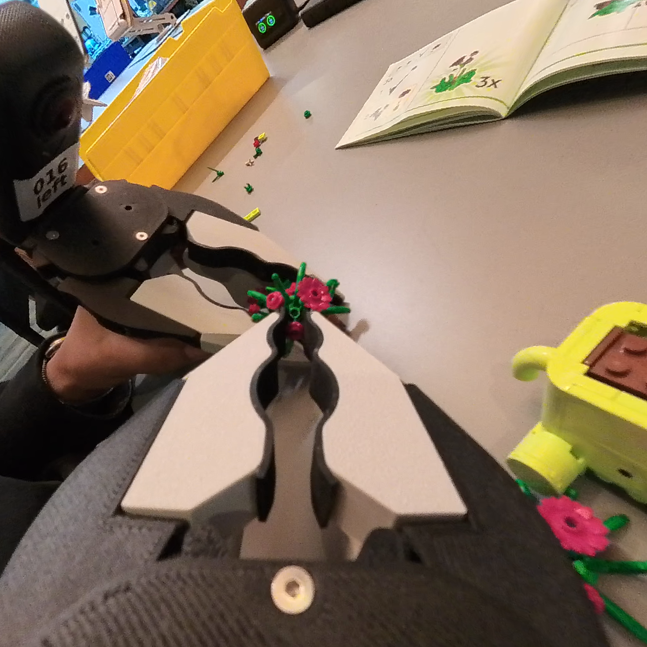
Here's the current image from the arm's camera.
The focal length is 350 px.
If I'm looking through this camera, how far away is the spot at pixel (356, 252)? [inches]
9.2
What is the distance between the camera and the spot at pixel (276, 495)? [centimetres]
16.8
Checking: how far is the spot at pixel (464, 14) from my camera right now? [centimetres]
32.9
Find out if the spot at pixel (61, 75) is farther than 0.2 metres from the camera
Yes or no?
No
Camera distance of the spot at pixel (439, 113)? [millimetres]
250
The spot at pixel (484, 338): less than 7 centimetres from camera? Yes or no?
No
